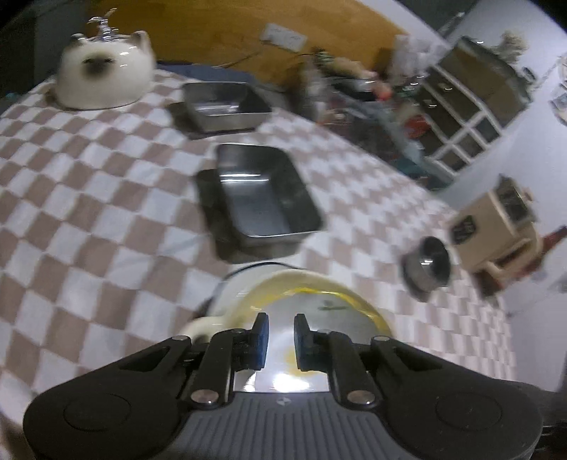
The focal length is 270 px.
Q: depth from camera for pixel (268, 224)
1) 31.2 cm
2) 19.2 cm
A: 1
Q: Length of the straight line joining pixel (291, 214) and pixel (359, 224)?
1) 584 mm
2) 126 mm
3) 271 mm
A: 2
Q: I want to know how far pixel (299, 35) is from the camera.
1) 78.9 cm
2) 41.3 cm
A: 1
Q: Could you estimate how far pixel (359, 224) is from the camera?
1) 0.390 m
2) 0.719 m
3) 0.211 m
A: 1
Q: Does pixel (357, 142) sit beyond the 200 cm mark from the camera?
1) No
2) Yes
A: 1
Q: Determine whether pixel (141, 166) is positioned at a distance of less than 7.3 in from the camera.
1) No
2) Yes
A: 1
